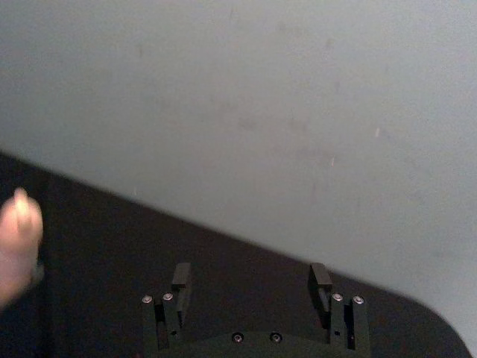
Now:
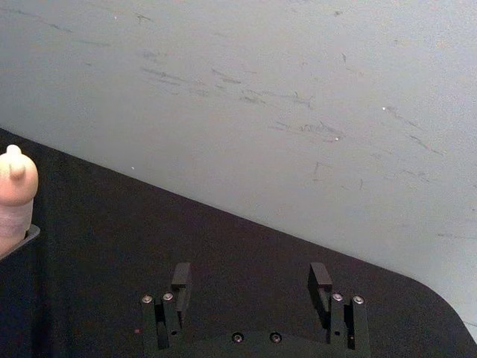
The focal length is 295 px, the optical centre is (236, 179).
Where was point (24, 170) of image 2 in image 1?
[30, 221]
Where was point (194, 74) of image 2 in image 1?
[192, 102]
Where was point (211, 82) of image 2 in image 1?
[208, 108]
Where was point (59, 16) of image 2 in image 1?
[63, 49]
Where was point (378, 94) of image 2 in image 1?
[370, 118]
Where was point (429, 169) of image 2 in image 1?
[424, 190]
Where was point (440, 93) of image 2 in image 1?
[430, 117]
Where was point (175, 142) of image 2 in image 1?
[175, 165]
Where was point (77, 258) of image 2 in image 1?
[80, 284]
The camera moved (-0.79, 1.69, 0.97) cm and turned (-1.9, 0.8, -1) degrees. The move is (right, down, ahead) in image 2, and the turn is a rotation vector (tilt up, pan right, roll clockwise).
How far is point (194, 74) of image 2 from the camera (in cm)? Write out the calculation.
In image 1: (192, 102)
Lens distortion: small
With the camera's turn undone = (192, 102) rotated by (1.9, -0.8, 1) degrees = (189, 90)
Shift in y = 90 - 74 = 16 px
Pixels from centre = 90 - 179 = -89 px
Depth = (focal length × move down - pixels from centre × move ahead) / shift = (295 × 1.69 - (-89) × 0.97) / 16 = (498.55 - (-86.33)) / 16 = 584.88 / 16 = 36.6 cm
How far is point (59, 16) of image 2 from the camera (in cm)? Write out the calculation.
In image 1: (63, 49)
Lens distortion: small
With the camera's turn undone = (63, 49) rotated by (1.9, -0.8, 1) degrees = (57, 33)
Shift in y = 33 - 16 = 17 px
Pixels from centre = 33 - 179 = -146 px
Depth = (focal length × move down - pixels from centre × move ahead) / shift = (295 × 1.69 - (-146) × 0.97) / 17 = (498.55 - (-141.62)) / 17 = 640.17 / 17 = 37.7 cm
